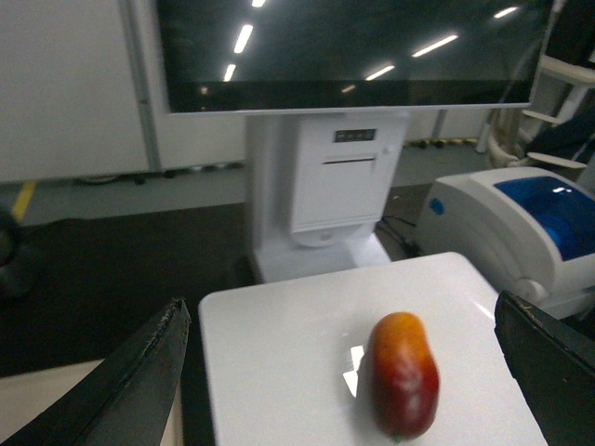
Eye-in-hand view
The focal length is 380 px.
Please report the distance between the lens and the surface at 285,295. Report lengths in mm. 426
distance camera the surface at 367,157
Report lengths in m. 0.421
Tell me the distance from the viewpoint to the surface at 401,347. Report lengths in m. 0.322
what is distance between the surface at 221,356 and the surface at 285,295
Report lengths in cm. 10.2
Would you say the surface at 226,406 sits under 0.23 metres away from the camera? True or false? False
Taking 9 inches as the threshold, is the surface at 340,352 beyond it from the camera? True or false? True
